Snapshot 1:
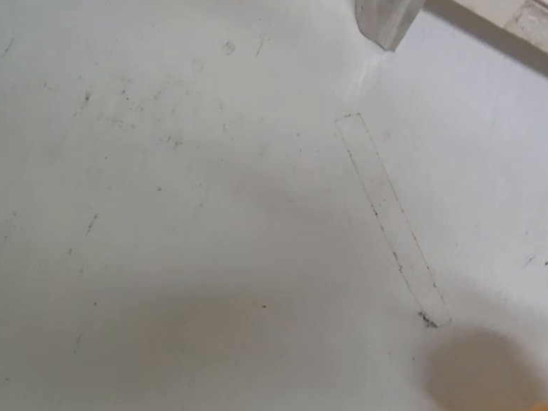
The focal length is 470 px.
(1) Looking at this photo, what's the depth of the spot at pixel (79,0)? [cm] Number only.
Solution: 19.5
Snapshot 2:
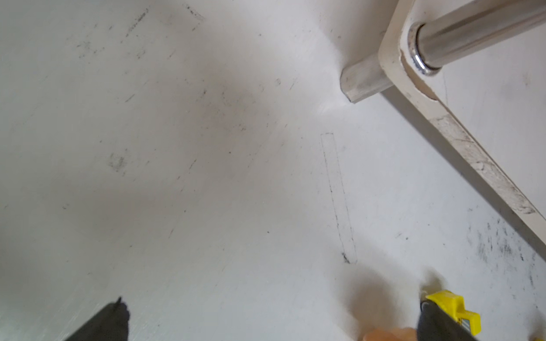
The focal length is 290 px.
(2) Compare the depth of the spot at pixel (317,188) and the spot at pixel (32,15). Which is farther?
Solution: spot at pixel (317,188)
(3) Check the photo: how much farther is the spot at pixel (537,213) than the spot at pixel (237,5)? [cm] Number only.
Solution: 3.3
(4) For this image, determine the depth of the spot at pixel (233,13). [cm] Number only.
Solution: 18.6
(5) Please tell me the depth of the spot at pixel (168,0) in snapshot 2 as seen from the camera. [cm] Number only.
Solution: 16.7
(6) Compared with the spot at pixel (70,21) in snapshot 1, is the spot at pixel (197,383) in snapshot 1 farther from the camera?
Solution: no
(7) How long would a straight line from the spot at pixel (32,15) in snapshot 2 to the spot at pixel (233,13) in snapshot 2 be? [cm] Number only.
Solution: 10.6
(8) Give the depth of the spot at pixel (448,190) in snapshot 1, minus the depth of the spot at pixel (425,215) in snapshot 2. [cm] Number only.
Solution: -6.2
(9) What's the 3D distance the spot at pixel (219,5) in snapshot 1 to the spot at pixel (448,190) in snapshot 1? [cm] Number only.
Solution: 11.4
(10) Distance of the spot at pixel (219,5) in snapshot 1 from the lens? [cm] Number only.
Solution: 20.2
